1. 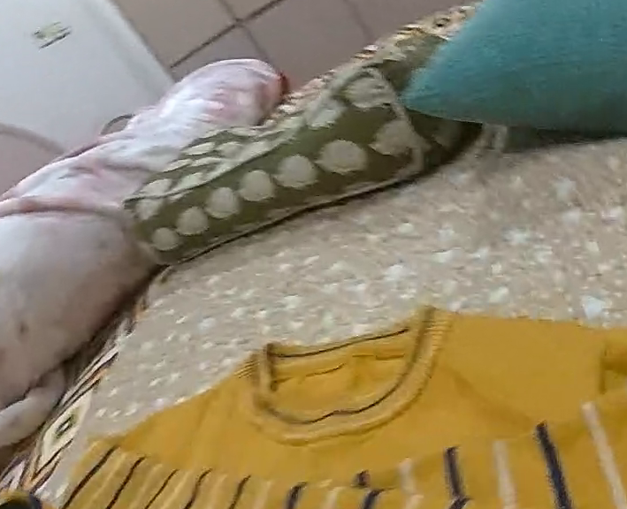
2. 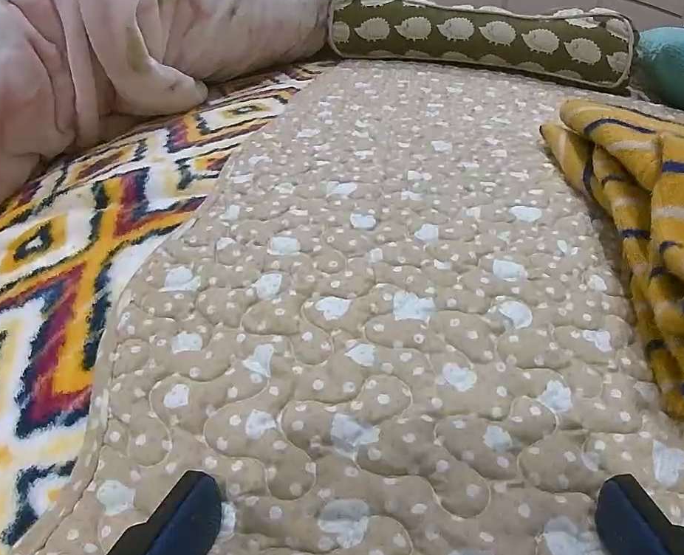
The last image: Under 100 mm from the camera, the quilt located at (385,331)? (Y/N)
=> N
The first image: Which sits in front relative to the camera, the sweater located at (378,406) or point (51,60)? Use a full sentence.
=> Comparing the sweater located at (378,406) and point (51,60), the smaller distance from the camera belongs to the sweater located at (378,406).
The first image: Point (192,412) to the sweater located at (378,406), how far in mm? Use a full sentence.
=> The actual distance between point (192,412) and the sweater located at (378,406) is close to 161 mm.
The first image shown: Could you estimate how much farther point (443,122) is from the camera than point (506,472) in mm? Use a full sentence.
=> Seen from the camera, point (443,122) lies further off than point (506,472) by about 288 mm.
